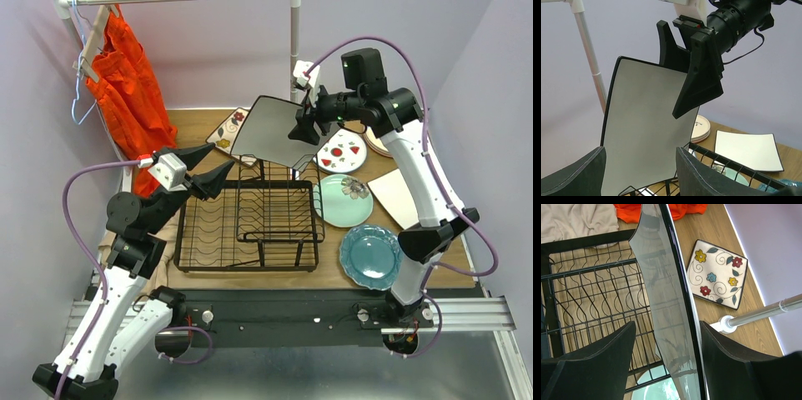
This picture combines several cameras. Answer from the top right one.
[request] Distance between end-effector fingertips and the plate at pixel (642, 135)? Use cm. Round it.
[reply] 18 cm
